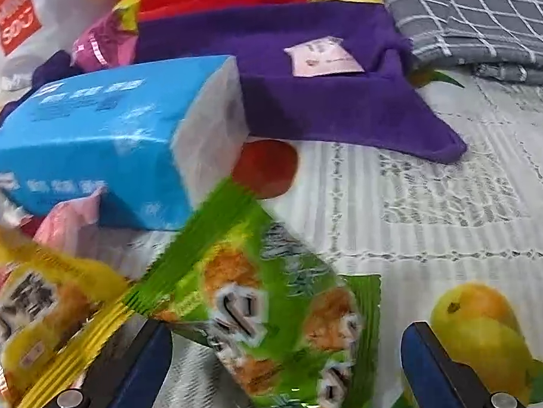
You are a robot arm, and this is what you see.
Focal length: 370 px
1. Quick check: width of the green pack?
4.4 centimetres
2. The green pack is how far from the camera?
10.4 centimetres
